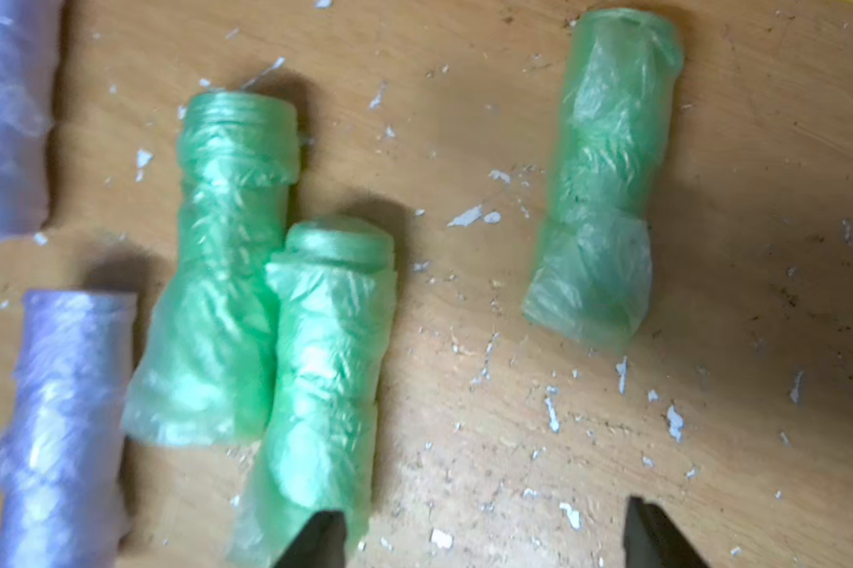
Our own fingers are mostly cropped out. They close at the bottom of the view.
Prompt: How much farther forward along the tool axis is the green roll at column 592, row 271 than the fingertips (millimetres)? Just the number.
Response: 83

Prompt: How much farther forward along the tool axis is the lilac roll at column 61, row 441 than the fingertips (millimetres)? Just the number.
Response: 74

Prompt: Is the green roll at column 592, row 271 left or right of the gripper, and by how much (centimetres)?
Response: right by 3.6

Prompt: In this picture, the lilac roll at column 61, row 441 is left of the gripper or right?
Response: left

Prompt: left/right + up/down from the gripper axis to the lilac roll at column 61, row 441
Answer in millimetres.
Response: left by 146, down by 57

